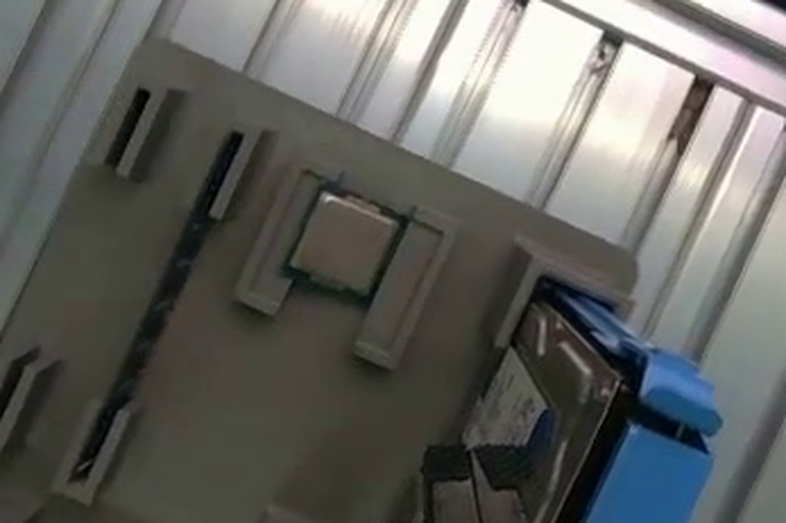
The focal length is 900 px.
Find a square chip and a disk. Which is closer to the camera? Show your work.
Square chip: at (343, 245), depth ≈ 32.8 cm
Disk: at (560, 419), depth ≈ 21.5 cm
Depths: 21.5 < 32.8
Closer to the camera: disk
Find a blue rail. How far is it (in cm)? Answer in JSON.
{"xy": [664, 449], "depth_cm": 18.7}
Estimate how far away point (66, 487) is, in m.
0.31
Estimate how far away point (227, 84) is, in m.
0.34
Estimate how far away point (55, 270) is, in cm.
33.6
